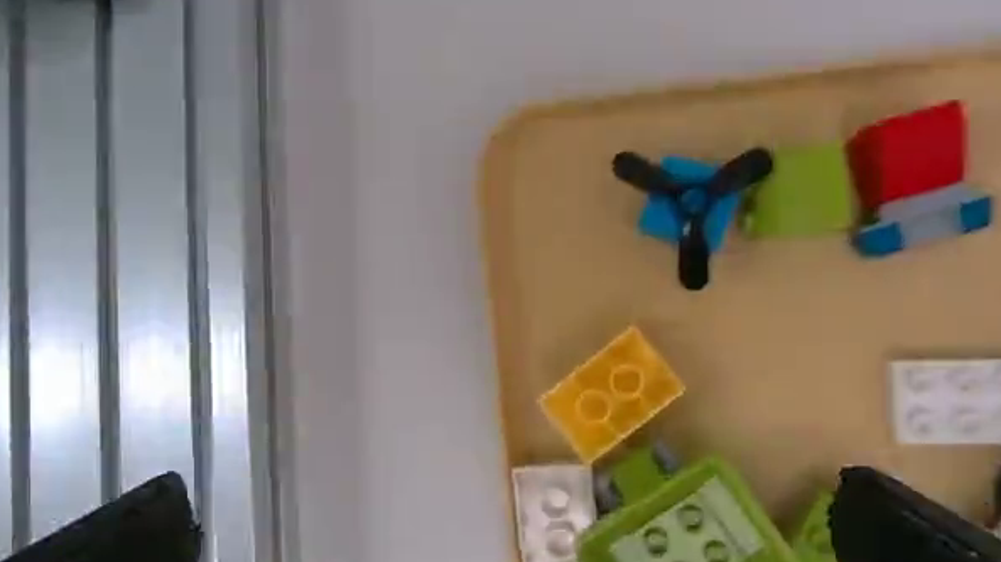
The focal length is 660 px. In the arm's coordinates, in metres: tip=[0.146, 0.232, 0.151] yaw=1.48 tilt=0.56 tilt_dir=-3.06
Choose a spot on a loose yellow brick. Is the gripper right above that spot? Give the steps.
Loose yellow brick: at (615, 394)
Going straight down, the gripper lands at: (560, 391)
Offset right in the image ≈ 0.022 m
Offset up in the image ≈ 0.000 m
Image right, in the arm's axes = (cos(yaw), sin(yaw)) = (cos(1.48), sin(1.48)) = (0.091, 0.996)
Image up, in the arm's axes = (-sin(yaw), cos(yaw)) = (-0.996, 0.091)
Move = offset right · image right + offset up · image up = 0.022 · (0.091, 0.996) + 0.000 · (-0.996, 0.091) = (0.002, 0.022) m
Goal = tip + move = (0.146, 0.232) + (0.002, 0.022) = (0.148, 0.254) m
Length of the move = √(0.002² + 0.022²) = 0.022 m
Lined up (within 0.02 m)? 0.022 ≥ 0.02, so no
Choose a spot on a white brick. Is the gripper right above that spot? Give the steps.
White brick: at (557, 540)
Going straight down, the gripper lands at: (560, 391)
Offset right in the image ≈ -0.001 m
Offset up in the image ≈ -0.061 m
Image right, in the arm's axes = (cos(yaw), sin(yaw)) = (cos(1.48), sin(1.48)) = (0.091, 0.996)
Image up, in the arm's axes = (-sin(yaw), cos(yaw)) = (-0.996, 0.091)
Move = offset right · image right + offset up · image up = -0.001 · (0.091, 0.996) + (-0.061) · (-0.996, 0.091) = (0.061, -0.007) m
Goal = tip + move = (0.146, 0.232) + (0.061, -0.007) = (0.207, 0.225) m
Length of the move = √(0.061² + (-0.007)²) = 0.061 m
Lined up (within 0.02 m)? 0.061 ≥ 0.02, so no
